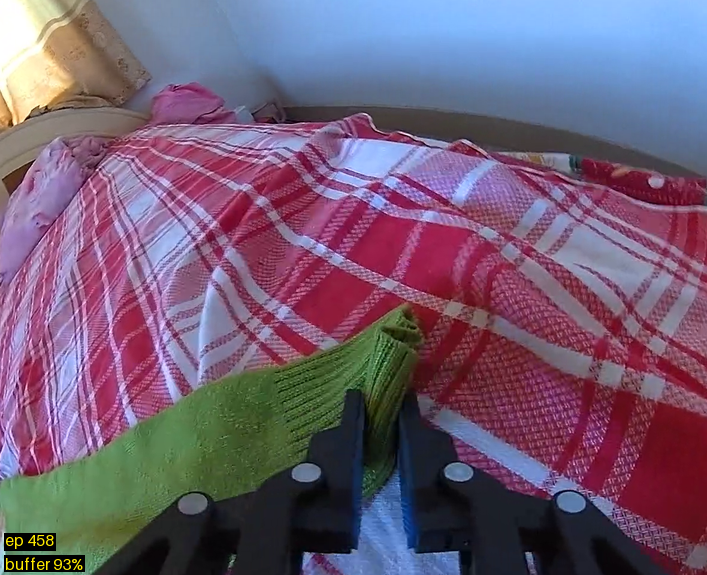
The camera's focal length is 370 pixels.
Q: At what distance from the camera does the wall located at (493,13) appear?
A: 73.0cm
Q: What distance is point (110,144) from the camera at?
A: 110.3cm
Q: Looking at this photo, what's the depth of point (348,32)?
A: 110.4cm
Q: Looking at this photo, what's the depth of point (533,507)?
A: 6.1cm
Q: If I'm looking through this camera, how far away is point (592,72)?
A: 67.6cm
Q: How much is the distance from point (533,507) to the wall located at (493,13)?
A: 108.2cm
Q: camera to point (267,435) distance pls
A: 12.9cm
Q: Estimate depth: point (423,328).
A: 14.1cm
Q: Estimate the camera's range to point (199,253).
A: 24.9cm
